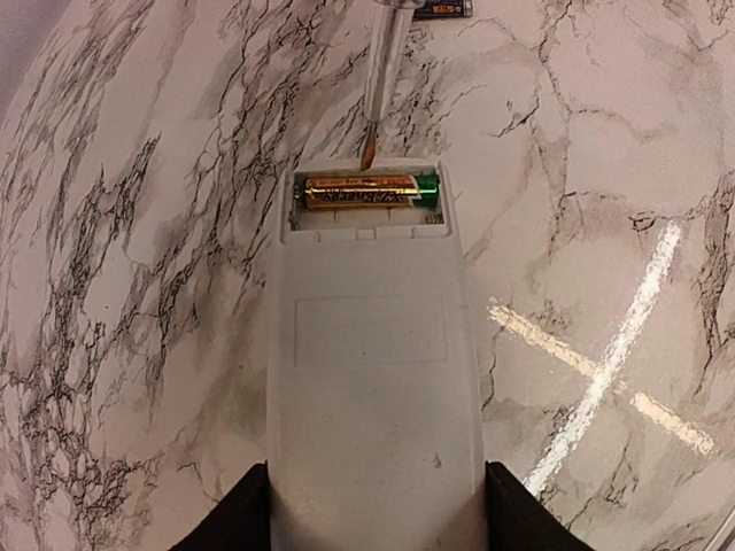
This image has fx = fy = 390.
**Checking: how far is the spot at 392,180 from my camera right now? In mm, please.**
117 millimetres.

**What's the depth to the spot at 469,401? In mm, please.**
87 millimetres.

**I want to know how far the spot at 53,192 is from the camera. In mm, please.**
230 millimetres.

